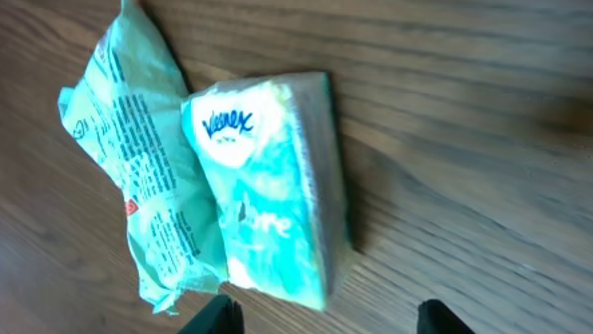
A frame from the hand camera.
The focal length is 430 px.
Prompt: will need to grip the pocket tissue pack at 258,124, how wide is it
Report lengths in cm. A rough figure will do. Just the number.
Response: 4

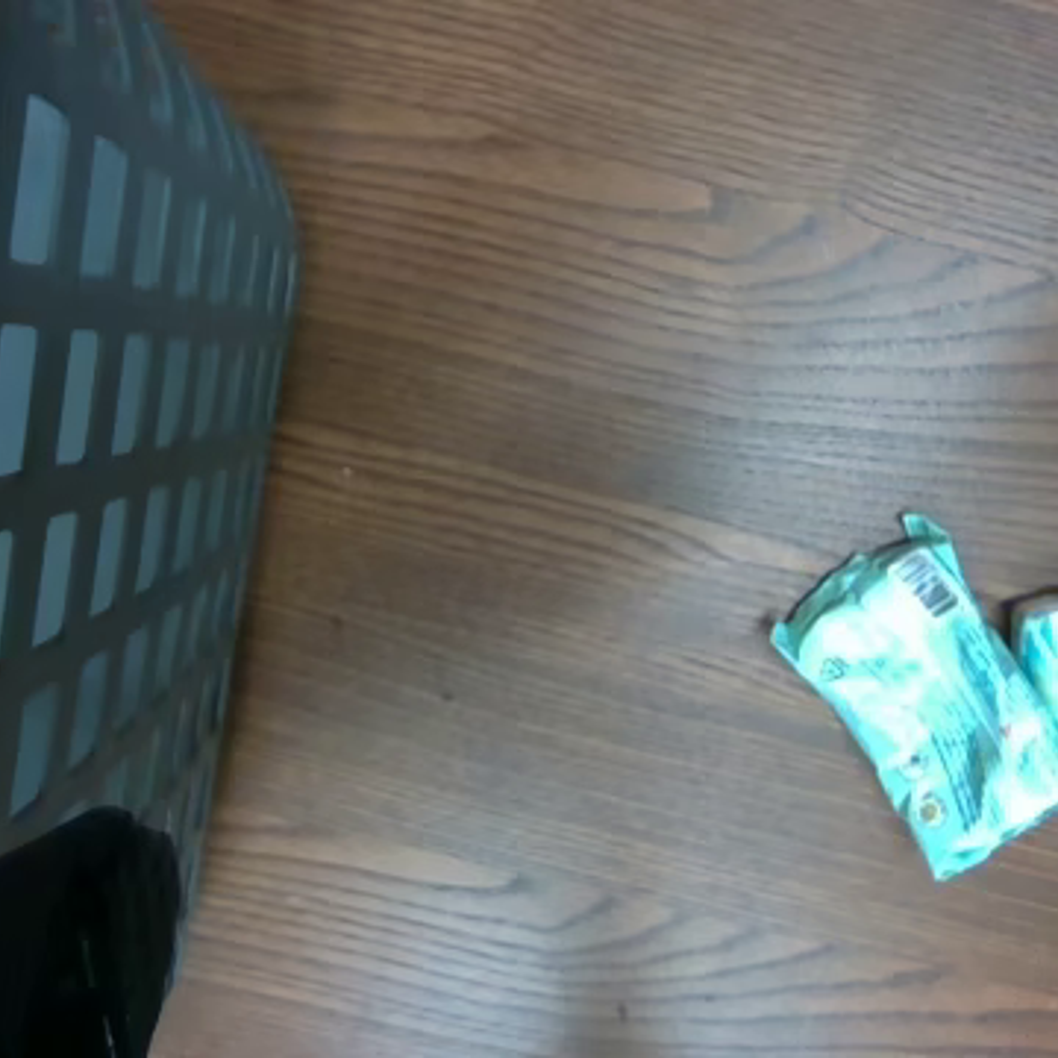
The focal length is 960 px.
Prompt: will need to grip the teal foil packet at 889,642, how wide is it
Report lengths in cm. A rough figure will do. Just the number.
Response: 6

